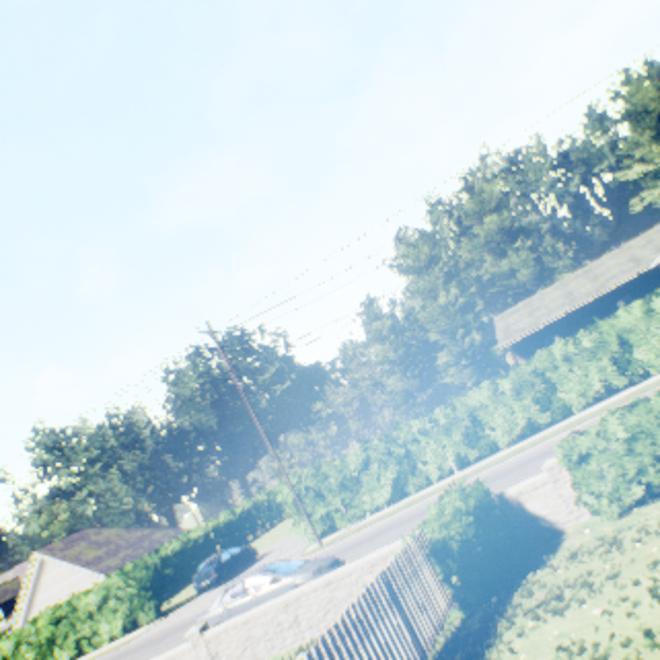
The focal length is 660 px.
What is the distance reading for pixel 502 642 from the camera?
7.38 meters

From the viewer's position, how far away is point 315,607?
15413mm

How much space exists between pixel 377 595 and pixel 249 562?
34.5 meters

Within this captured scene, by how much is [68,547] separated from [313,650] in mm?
53318

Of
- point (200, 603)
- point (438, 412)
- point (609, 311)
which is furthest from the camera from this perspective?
point (609, 311)

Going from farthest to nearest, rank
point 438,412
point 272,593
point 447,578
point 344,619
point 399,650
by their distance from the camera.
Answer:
point 438,412
point 272,593
point 447,578
point 399,650
point 344,619

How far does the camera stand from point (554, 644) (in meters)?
6.51

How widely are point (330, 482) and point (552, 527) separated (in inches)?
795

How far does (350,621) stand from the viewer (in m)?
6.98

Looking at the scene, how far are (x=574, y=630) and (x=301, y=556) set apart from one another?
2552 centimetres

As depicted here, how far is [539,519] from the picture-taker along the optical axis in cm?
1345

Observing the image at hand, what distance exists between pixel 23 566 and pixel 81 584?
38.0 ft

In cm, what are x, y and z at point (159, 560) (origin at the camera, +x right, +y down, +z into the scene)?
(-1279, 1771, 5050)

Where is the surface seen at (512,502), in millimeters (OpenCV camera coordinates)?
(3952, 3739, 13647)

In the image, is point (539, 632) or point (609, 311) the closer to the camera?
point (539, 632)

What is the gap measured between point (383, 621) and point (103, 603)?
35729mm

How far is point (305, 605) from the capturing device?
50.9 ft

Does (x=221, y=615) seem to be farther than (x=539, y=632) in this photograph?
Yes

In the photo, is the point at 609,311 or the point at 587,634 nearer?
the point at 587,634

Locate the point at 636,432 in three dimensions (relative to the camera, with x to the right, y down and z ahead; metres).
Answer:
(6.17, 2.10, 12.65)

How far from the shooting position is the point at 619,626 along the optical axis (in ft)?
19.8

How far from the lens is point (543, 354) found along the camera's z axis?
28.6 m

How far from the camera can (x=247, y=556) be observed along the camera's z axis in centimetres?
3988
